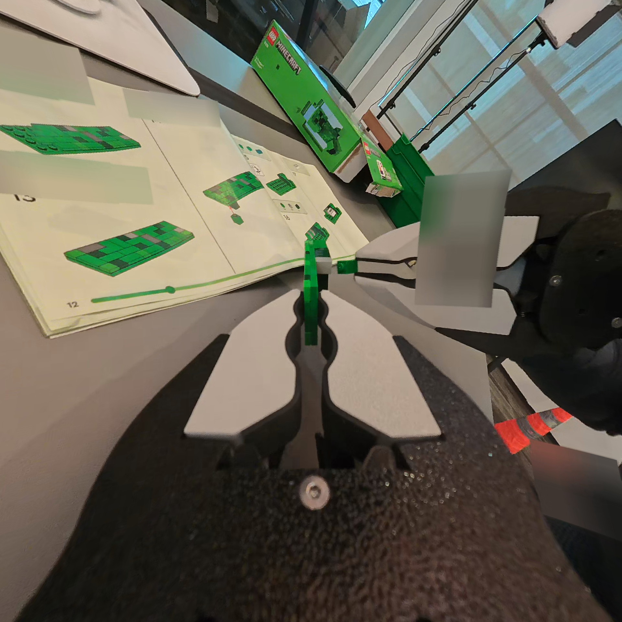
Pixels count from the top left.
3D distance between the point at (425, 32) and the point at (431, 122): 1020 mm
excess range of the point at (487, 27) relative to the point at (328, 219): 2720 mm
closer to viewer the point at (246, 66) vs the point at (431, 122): the point at (246, 66)
